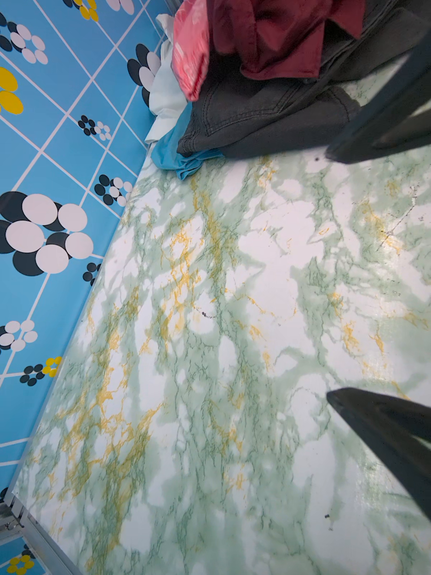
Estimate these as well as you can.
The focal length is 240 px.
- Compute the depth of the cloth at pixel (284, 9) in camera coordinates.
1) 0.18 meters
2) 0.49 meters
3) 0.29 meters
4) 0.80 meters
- 3)
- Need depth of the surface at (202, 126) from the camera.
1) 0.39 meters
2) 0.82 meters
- 1)
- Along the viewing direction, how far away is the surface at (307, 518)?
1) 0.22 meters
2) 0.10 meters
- 1)
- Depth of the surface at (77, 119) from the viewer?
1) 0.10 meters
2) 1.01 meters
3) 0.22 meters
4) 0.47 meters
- 4)
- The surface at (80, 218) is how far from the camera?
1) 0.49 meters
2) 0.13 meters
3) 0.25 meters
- 1)
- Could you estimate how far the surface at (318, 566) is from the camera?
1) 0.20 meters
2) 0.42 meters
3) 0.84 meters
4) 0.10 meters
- 1)
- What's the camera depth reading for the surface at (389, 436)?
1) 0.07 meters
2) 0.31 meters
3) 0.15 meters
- 1)
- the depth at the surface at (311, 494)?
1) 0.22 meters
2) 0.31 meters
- 1)
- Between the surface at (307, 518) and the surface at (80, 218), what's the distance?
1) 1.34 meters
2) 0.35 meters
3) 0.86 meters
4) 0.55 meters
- 4)
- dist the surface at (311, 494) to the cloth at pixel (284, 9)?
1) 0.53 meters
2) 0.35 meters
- 1)
